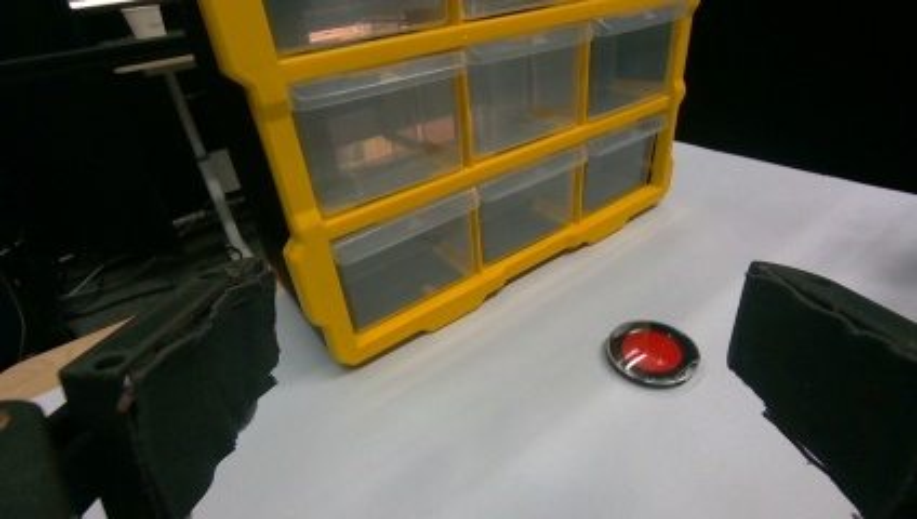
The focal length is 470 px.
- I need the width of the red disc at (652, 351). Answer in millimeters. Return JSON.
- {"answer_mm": 40}
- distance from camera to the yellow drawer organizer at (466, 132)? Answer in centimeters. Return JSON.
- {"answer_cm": 33.0}
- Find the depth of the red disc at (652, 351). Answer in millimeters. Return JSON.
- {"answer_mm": 329}
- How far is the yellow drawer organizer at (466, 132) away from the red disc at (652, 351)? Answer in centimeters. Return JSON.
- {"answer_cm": 20.1}
